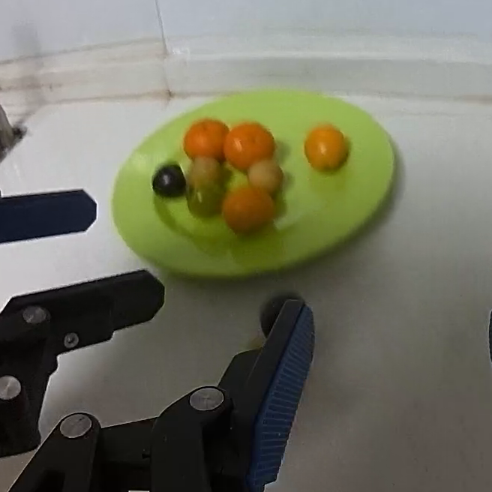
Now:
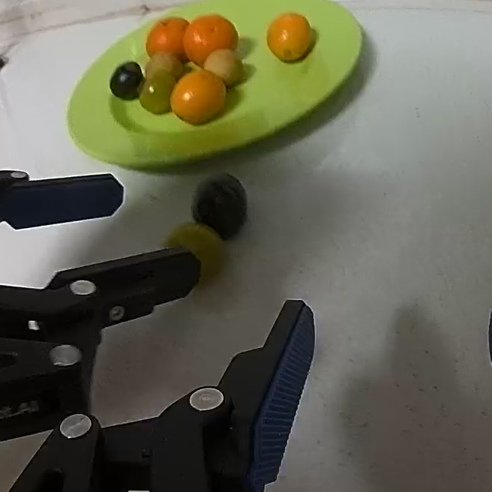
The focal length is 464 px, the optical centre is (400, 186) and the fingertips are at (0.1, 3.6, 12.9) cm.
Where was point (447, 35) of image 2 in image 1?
[465, 141]
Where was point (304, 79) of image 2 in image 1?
[342, 192]
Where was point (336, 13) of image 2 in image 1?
[364, 121]
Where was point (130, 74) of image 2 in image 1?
[173, 177]
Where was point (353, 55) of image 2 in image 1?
[384, 167]
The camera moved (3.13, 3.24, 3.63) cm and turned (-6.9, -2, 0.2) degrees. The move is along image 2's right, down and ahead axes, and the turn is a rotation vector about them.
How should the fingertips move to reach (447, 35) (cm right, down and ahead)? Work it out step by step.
In image 1: (465, 141)
Lens distortion: too large to triangulate
Depth ≈ 33.6 cm
Right of the camera ≈ 3.5 cm
Down from the camera ≈ -11.4 cm
From the fingertips = (right, down, depth) − fingertips = (3.5, -11.4, 33.6) − (0.1, 3.6, 12.9) = (3.4, -15.0, 20.7) cm
Between the fingers? no
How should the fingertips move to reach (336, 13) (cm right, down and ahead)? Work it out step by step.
In image 1: (364, 121)
Lens distortion: too large to triangulate
Depth ≈ 32.3 cm
Right of the camera ≈ -4.8 cm
Down from the camera ≈ -12.8 cm
From the fingertips = (right, down, depth) − fingertips = (-4.8, -12.8, 32.3) − (0.1, 3.6, 12.9) = (-4.9, -16.4, 19.4) cm
Between the fingers? no
